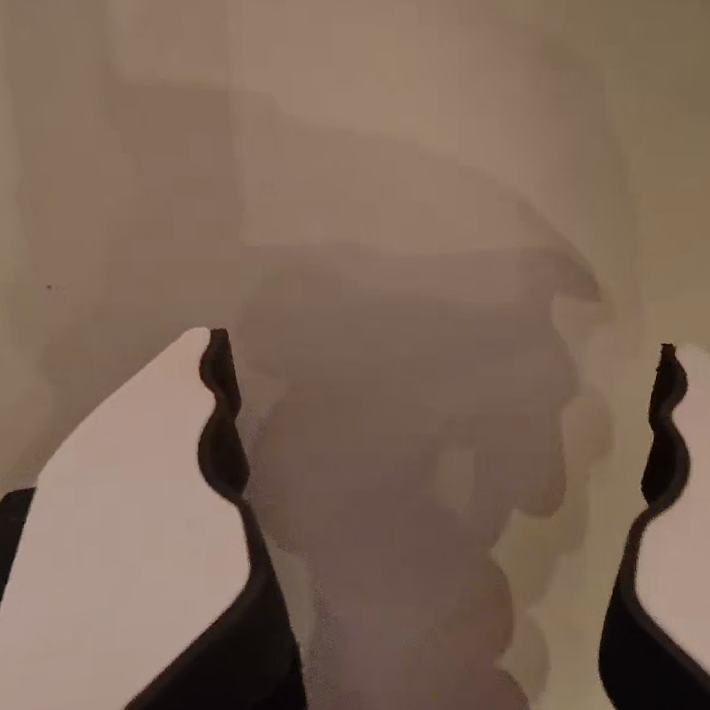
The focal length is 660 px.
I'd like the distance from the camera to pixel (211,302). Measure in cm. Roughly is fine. The camera is 16 centimeters from pixel (211,302).
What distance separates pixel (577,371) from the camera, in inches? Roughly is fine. Pixel (577,371) sits about 6 inches away.
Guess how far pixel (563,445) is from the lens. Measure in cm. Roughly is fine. Approximately 15 centimeters.
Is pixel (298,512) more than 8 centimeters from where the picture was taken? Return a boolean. true
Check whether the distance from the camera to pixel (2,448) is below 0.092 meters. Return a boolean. false
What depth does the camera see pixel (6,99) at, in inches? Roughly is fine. It's about 7 inches away.
